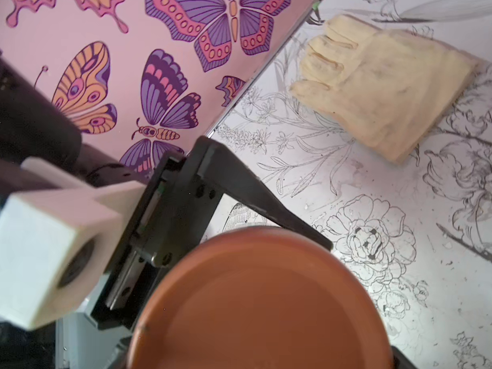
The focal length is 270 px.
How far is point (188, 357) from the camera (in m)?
0.08
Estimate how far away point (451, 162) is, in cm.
29.9
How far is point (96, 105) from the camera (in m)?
0.52
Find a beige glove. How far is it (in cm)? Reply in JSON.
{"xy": [384, 80], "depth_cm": 35.8}
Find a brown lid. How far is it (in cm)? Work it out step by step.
Location: (259, 359)
Edge pixels: (132, 340), (387, 340)
Size in the image = 387 - 132 = 255 px
Real size: about 7.5 cm
Distance = focal length * real size / size in the image = 270 * 7.5 / 255 = 7.9 cm
